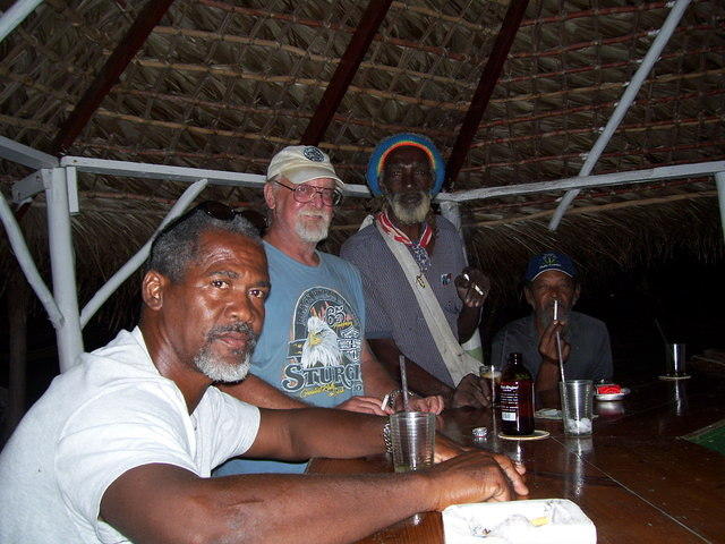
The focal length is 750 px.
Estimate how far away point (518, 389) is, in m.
1.442
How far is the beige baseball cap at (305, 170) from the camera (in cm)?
193.8
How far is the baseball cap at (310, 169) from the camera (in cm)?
193.8
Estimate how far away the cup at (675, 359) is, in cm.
235.5
